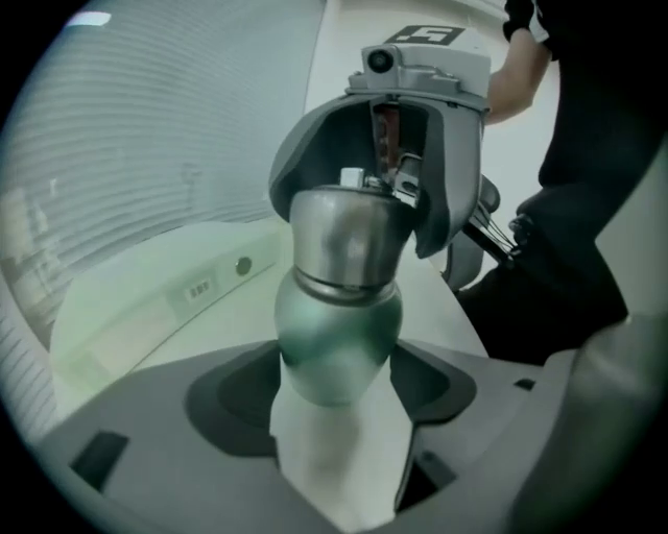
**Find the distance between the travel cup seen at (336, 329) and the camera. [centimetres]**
Roughly 5.6 cm.

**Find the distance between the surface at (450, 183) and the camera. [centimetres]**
Roughly 3.7 cm.

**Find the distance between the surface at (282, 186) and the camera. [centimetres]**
Roughly 6.5 cm.

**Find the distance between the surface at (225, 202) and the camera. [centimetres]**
Roughly 40.3 cm.

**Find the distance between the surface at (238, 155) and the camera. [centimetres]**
Roughly 38.4 cm.

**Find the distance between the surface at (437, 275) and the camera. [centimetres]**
Roughly 27.9 cm.

